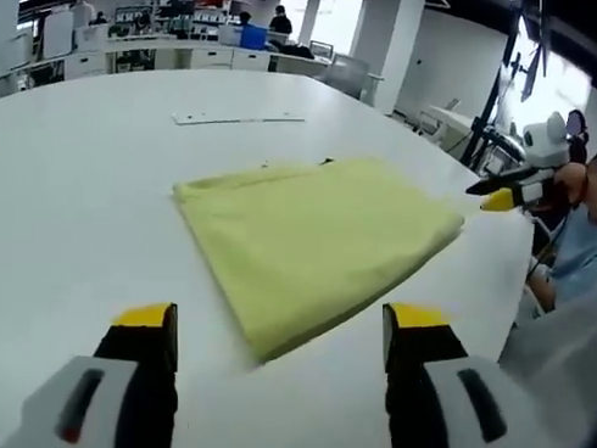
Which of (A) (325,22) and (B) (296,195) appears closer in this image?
(B) (296,195)

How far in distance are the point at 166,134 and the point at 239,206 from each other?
0.225 metres

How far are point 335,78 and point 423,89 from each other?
280.3cm

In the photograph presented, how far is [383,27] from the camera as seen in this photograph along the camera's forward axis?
3292 mm

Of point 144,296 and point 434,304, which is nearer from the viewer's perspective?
point 144,296

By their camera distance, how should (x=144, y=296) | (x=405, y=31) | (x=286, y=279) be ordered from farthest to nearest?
1. (x=405, y=31)
2. (x=286, y=279)
3. (x=144, y=296)

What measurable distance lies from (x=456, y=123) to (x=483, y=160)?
1.558 ft

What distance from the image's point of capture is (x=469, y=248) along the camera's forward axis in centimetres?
33.4

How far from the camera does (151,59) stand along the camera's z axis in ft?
10.858

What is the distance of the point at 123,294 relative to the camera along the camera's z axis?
0.166m

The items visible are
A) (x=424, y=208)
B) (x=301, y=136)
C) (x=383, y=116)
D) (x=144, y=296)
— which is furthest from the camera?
(x=383, y=116)

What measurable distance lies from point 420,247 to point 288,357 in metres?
0.222

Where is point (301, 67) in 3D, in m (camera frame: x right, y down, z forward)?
(0.069, -1.883, 2.709)

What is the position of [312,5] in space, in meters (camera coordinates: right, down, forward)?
(0.507, -5.573, 4.859)

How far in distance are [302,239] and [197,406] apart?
0.183 m

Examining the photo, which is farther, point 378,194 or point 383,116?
point 383,116

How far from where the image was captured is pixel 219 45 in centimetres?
203.7

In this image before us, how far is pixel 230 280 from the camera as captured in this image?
20.8 centimetres

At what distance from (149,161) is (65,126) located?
0.274m

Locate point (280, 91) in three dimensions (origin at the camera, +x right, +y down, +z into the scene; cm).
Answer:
(-5.1, -42.1, 74.6)

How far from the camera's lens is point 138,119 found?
0.395 meters

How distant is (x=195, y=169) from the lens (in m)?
0.317

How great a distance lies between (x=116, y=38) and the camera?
268.2cm
